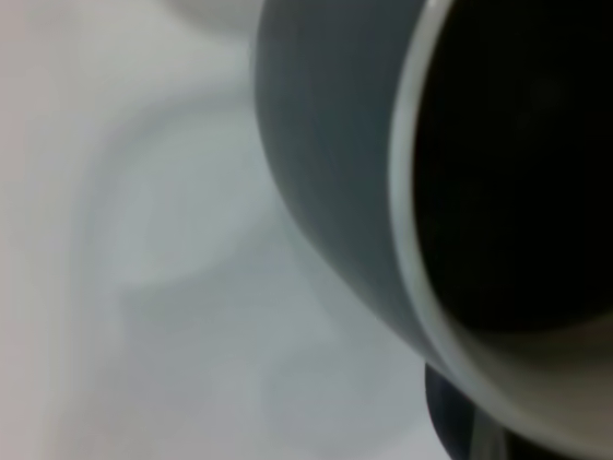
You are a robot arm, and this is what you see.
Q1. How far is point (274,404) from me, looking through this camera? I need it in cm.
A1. 18.5 centimeters.

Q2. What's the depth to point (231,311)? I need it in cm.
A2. 17.5 centimeters.

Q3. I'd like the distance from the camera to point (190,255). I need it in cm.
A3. 16.8 centimeters.

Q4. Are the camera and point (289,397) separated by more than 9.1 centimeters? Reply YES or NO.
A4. YES.

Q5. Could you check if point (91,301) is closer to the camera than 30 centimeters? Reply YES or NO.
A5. YES.

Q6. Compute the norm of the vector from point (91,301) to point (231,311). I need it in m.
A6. 0.035 meters.

